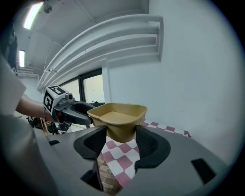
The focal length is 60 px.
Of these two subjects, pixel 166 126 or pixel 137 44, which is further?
pixel 137 44

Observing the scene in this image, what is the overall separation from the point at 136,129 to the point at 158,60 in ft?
3.83

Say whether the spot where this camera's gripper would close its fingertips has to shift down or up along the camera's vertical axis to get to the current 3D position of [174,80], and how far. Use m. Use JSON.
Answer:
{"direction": "up", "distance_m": 0.254}

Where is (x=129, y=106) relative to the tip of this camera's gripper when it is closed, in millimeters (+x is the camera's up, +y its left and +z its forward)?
(28, -27, 47)

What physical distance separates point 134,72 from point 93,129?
1.00 m

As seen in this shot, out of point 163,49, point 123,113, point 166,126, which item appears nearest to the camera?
point 123,113

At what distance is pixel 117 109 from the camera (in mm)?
181

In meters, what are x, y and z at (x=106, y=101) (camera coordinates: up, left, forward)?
(-0.080, 0.289, 1.022)

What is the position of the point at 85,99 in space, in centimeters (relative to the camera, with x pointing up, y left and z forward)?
(-7.1, 106.1, 149.2)

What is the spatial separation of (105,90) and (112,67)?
0.44 m

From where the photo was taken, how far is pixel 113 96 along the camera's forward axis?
1030 mm

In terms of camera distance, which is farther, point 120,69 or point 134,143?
point 120,69

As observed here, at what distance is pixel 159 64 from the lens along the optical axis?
32.17 inches

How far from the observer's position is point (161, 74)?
83.2 cm

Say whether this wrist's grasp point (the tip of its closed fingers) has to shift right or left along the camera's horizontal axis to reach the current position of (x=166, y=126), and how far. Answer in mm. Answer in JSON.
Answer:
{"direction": "right", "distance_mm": 459}

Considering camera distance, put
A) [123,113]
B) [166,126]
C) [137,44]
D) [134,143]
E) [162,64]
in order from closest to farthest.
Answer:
1. [123,113]
2. [134,143]
3. [166,126]
4. [162,64]
5. [137,44]

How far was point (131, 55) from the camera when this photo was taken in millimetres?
897

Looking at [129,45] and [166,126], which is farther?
[129,45]

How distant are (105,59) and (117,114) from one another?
3.698 ft

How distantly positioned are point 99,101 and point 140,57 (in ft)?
4.43

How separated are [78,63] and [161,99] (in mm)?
1968

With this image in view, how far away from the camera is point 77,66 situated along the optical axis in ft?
3.60

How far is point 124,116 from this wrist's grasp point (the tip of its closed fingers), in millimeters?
47

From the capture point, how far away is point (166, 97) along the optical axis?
0.80m

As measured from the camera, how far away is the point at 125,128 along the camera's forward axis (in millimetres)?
87

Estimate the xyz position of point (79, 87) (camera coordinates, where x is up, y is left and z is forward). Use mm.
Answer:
(269, 1234, 1421)

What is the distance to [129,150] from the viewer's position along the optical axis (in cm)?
30.8
